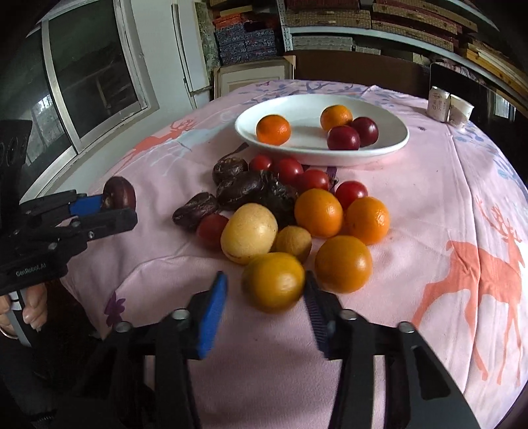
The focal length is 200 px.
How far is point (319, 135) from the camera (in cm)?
27.2
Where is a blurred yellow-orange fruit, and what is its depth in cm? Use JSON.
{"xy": [273, 281], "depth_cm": 10.4}
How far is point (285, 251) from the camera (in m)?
0.130
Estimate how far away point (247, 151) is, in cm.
27.2
